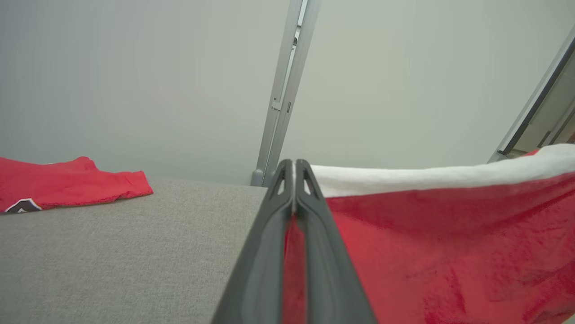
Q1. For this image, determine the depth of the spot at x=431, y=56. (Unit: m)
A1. 0.687 m

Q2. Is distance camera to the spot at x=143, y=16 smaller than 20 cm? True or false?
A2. false

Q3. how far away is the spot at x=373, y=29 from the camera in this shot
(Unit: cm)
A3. 62.9 cm

